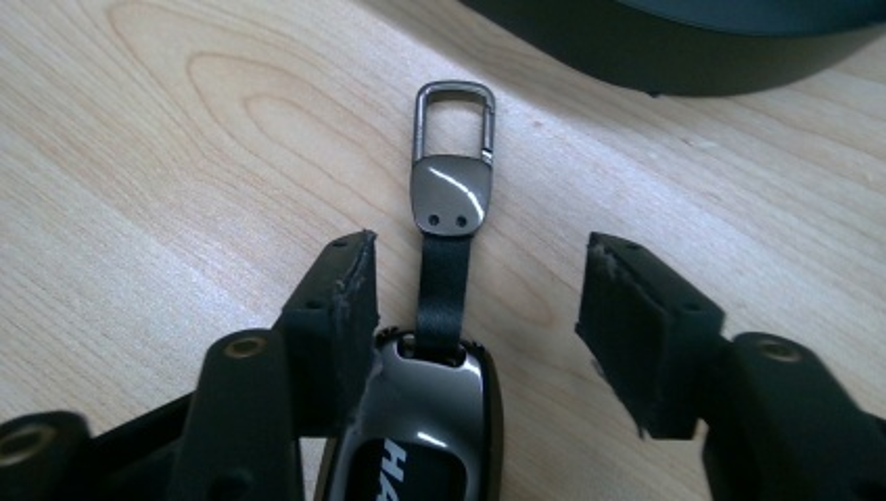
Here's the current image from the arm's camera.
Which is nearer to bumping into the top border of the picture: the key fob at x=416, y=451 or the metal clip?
The metal clip
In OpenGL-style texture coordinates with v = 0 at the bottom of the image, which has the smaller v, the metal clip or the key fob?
The key fob
